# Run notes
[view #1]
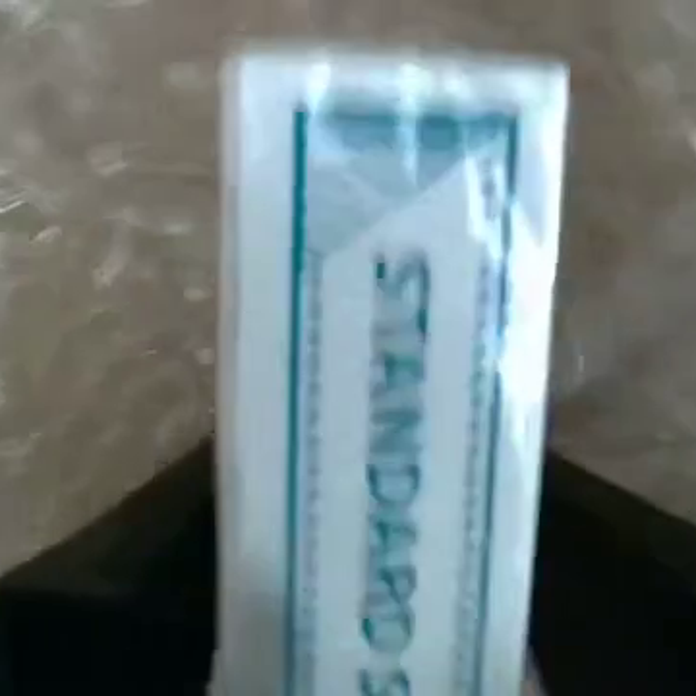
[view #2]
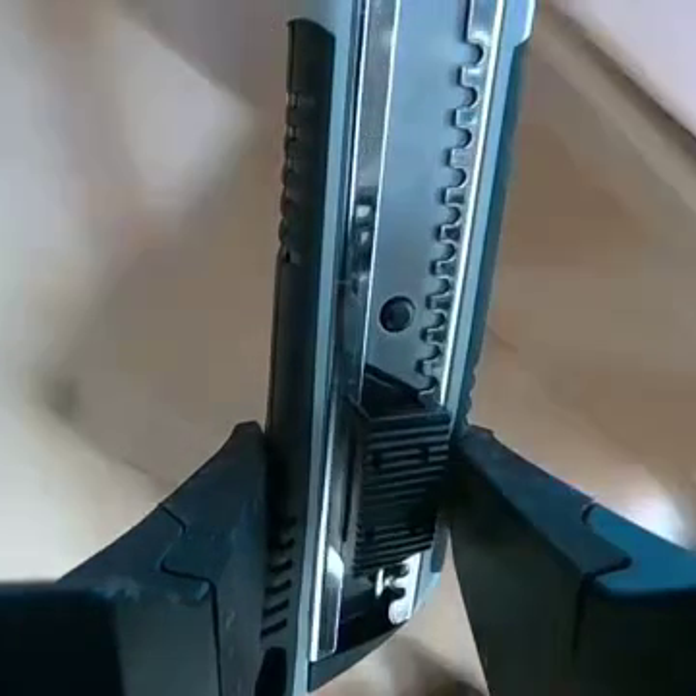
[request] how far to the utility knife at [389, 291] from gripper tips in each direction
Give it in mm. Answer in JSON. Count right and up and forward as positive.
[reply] {"right_mm": 1, "up_mm": 32, "forward_mm": -11}
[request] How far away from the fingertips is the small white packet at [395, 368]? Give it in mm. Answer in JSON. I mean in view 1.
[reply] {"value_mm": 48}
